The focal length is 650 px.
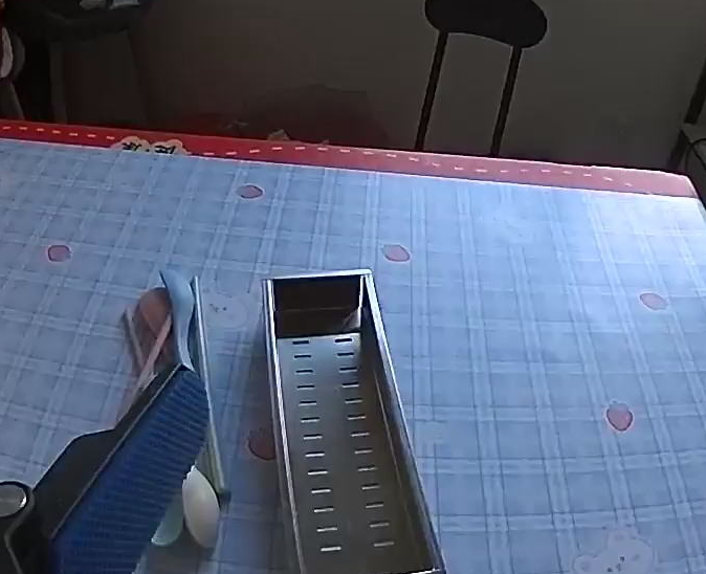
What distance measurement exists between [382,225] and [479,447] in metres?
0.276

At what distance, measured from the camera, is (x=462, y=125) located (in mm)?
1520

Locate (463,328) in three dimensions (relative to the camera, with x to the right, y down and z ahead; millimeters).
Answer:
(101, 39, 592)

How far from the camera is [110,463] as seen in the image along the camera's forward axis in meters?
0.089

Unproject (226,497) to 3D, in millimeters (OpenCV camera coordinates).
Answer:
(-98, 159, 464)

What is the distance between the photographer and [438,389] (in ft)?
1.785

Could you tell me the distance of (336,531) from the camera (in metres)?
0.450

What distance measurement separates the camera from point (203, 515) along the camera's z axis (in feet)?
1.400

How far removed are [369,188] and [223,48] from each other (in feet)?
2.883

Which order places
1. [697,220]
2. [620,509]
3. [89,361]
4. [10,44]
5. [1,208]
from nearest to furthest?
[620,509]
[89,361]
[1,208]
[697,220]
[10,44]

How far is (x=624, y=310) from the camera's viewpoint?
2.006 ft

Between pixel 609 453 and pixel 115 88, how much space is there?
4.536ft

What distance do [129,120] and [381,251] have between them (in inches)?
43.65

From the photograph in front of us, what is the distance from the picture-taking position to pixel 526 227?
697 millimetres

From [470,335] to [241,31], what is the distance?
108.4cm

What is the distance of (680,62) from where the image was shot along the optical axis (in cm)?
138.3

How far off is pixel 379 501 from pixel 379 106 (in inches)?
47.21

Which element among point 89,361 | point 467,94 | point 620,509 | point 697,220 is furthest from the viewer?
point 467,94

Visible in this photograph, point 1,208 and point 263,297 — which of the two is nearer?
point 263,297

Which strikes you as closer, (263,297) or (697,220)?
(263,297)

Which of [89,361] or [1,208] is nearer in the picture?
[89,361]

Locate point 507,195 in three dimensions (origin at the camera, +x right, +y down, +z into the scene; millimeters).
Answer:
(181, -107, 736)

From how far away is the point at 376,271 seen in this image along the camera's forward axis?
63.8cm
